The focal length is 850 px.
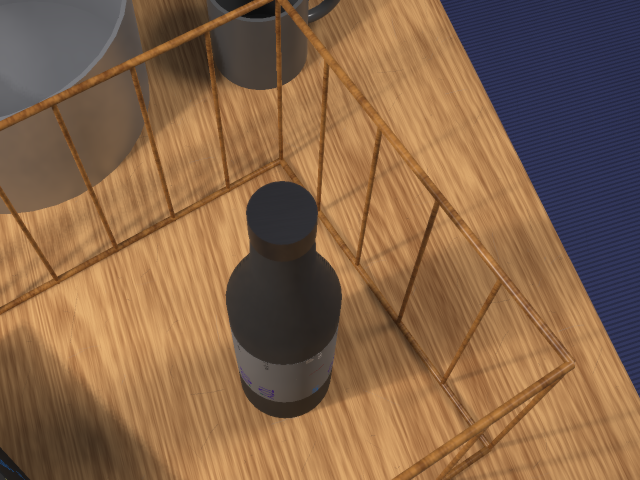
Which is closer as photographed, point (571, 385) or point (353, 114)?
point (571, 385)

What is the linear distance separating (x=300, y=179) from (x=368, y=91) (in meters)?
0.095

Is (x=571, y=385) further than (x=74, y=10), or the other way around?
(x=74, y=10)

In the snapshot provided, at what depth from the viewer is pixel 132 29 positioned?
1.884 feet

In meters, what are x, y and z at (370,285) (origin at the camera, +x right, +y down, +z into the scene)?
(0.035, 0.031, 0.588)

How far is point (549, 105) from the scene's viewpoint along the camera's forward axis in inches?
68.79

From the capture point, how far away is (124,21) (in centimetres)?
54.8

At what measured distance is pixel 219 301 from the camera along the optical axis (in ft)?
1.920

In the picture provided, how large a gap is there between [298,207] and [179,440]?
0.247 metres

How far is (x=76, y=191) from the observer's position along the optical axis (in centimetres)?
61.1

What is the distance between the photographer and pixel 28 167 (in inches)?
22.04

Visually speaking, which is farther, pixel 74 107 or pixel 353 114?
pixel 353 114

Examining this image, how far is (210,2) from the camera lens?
1.965 ft

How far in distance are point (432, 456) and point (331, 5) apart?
1.347 feet

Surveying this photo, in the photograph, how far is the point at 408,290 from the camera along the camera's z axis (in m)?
0.524

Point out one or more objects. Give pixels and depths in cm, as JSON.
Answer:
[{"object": "bottle", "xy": [284, 304], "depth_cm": 40.2}]

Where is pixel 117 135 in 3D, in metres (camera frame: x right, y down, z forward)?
(-0.143, -0.074, 0.602)

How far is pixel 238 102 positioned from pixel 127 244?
143 mm
